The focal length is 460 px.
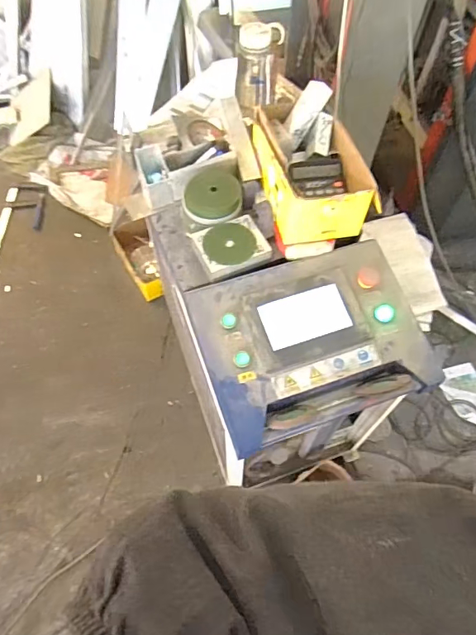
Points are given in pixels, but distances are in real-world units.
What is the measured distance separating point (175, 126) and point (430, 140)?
2.906ft

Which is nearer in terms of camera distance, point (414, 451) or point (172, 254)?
point (172, 254)

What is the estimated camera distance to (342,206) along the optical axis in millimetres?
825

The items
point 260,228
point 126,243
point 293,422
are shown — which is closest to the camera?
point 293,422

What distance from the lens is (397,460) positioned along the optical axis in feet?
4.479

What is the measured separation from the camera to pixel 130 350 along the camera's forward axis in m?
1.520

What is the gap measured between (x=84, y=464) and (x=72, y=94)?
1.427 m

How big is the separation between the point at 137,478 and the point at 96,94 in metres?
1.503

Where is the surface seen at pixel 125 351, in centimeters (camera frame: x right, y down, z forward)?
(-37.1, 11.3, 151.9)

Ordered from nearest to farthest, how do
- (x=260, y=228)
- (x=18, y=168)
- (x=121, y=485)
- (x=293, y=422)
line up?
(x=293, y=422), (x=260, y=228), (x=121, y=485), (x=18, y=168)

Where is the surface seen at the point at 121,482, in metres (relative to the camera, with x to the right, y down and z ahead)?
(-0.338, 0.476, 1.335)

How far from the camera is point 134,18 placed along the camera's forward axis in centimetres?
174.0

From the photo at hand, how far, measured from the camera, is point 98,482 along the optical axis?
1.327 metres

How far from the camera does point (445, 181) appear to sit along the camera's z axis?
149.3 cm

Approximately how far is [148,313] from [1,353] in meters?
0.486

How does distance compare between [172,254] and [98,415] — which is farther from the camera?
[98,415]

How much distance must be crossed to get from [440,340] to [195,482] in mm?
911

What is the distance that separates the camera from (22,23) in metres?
1.837

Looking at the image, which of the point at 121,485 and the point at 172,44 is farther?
the point at 172,44

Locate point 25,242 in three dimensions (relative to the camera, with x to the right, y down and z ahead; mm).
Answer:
(-788, -277, 1711)

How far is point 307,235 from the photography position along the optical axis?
0.868 metres

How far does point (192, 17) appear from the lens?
1.812 meters

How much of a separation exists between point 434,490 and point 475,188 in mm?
1403
